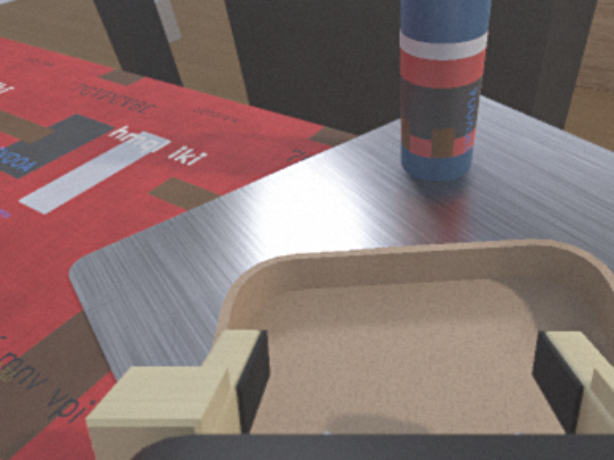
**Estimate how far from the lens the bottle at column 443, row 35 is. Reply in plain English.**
The bottle at column 443, row 35 sits about 21.3 centimetres away.

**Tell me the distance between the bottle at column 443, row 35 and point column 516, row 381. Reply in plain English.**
The distance is about 15.3 centimetres.

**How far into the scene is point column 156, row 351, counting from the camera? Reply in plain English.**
Estimated at 19.9 centimetres.

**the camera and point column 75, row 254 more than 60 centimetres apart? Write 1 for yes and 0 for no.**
0

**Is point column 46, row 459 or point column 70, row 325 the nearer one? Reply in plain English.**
Pretty sure it's point column 46, row 459.

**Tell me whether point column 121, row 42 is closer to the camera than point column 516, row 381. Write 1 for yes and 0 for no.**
0

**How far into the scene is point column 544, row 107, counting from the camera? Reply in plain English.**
The camera is 106.5 centimetres from point column 544, row 107.

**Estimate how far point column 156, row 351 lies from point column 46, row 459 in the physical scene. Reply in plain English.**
The distance is about 5.0 centimetres.

